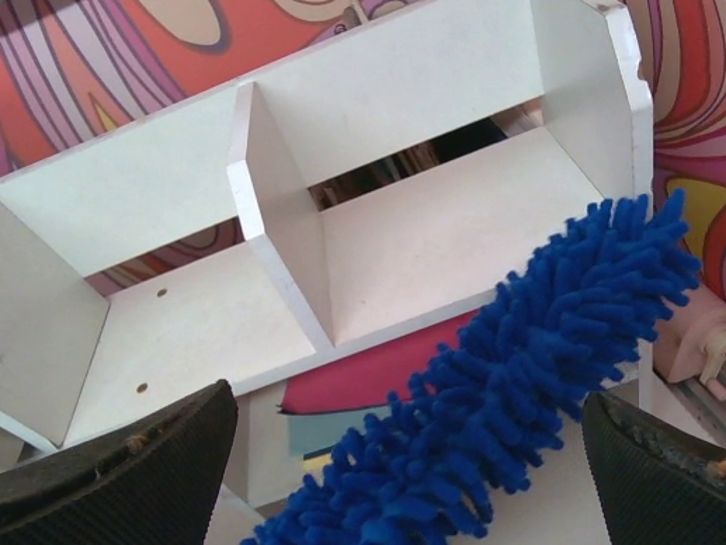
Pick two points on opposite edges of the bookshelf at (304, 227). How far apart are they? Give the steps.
Real span ≈ 18.4 cm
Edge pixels: (241, 78), (356, 350)
Apparent span = √((356 − 241)² + (350 − 78)²) = 295 px
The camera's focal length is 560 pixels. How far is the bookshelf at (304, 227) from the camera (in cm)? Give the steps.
Distance = focal length × real span / apparent span = 560 × 18.4 / 295 = 34.9 cm
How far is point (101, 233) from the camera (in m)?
0.40
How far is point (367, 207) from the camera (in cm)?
41.2
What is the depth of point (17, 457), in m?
0.33
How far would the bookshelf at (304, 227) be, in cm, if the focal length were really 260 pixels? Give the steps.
Distance = focal length × real span / apparent span = 260 × 18.4 / 295 = 16.2 cm
